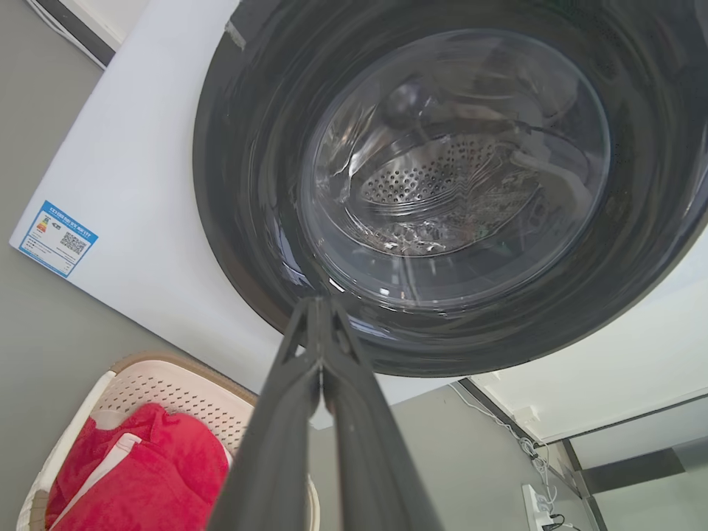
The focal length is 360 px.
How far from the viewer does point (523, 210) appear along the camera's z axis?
439mm

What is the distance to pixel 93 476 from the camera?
14.21 inches

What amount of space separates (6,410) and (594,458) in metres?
3.355

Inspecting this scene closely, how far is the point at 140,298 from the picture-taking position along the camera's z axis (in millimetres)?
477

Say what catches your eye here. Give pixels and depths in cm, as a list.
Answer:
- basket (164, 386): 43.7 cm

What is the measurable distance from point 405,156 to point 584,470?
3.339m

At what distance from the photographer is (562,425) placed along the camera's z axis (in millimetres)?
1930

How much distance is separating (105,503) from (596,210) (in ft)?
1.966

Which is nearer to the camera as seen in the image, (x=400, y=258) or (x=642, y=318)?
(x=400, y=258)

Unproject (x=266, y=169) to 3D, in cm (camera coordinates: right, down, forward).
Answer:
(-8.7, -9.4, 35.6)

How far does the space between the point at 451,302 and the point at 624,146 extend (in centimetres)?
24.5

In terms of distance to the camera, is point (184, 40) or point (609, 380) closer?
point (184, 40)

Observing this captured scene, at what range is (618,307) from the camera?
0.428 metres

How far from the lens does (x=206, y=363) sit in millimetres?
573

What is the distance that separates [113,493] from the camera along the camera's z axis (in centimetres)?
35.1

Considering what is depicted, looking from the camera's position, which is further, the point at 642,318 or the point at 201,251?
the point at 642,318

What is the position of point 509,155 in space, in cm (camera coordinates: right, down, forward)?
(15.9, -11.3, 39.0)

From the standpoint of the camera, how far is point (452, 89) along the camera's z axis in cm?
33.3
